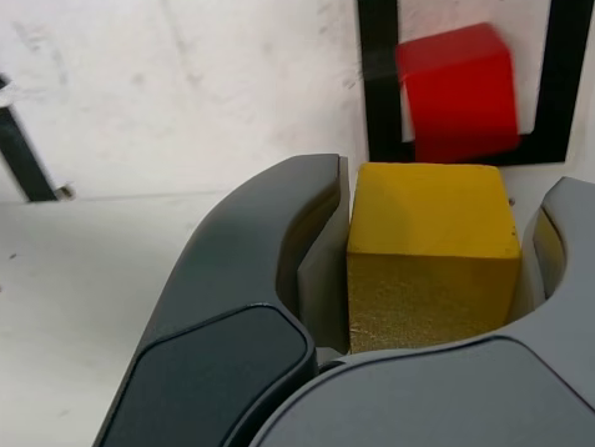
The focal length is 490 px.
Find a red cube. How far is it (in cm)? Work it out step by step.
Pixel: (455, 74)
Opposite edges: (408, 105), (512, 84)
Span in pixels = √((512 - 408)² + (105 - 84)²) = 106 px
Real span ≈ 4.0 cm
Distance from the camera = focal length × real span / span in pixels = 490 × 4.0 / 106 = 18.5 cm
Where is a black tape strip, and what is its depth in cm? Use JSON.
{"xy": [1, 124], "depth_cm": 24.1}
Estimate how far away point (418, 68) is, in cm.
18.7
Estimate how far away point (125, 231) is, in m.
0.277
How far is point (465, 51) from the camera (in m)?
0.187
